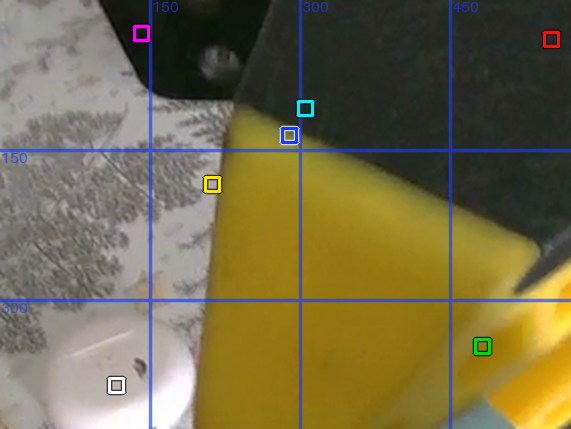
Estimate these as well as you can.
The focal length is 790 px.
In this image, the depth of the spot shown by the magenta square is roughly 16.1 cm.
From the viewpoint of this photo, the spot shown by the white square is 24.5 cm away.
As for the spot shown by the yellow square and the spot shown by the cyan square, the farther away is the spot shown by the yellow square.
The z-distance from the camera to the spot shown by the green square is 7.5 cm.
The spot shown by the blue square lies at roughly 8.0 cm from the camera.
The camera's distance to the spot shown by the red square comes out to 7.9 cm.
